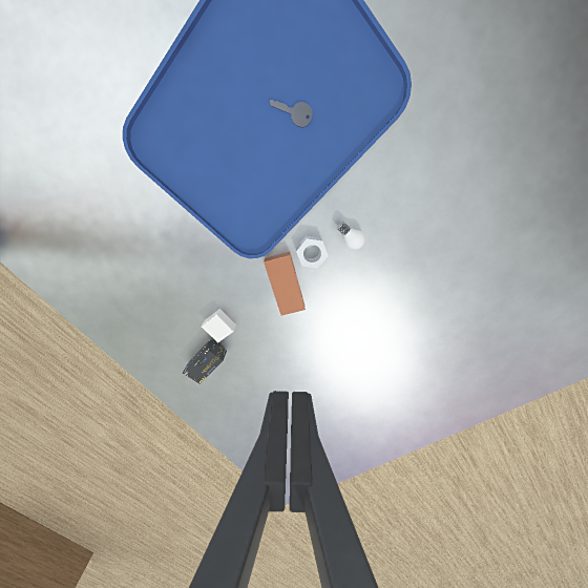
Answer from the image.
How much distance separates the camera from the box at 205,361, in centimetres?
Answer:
42.4
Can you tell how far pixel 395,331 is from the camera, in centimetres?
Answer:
43.7
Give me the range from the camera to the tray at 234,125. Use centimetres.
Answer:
31.8
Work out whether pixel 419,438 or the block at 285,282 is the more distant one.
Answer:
pixel 419,438
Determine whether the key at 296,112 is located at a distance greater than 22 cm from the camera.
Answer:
Yes
